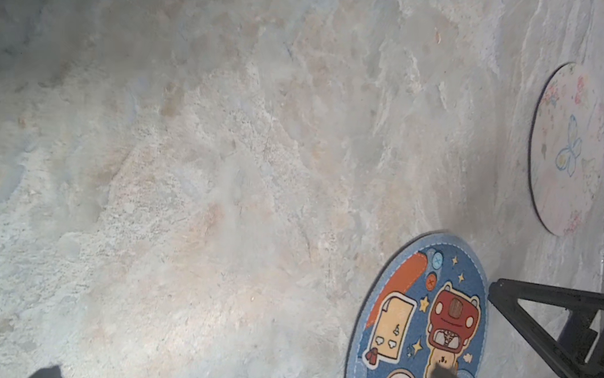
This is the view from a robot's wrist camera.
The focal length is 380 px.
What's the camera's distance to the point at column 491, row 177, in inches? The camera is separated from the point at column 491, row 177 by 14.4 inches.
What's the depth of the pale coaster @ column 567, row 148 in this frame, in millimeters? In this image, the depth of the pale coaster @ column 567, row 148 is roughly 451 millimeters.
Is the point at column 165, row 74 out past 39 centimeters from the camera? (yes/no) no
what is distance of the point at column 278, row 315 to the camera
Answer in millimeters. From where the picture was taken, the point at column 278, row 315 is about 238 millimeters away.
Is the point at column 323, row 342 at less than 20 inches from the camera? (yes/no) yes
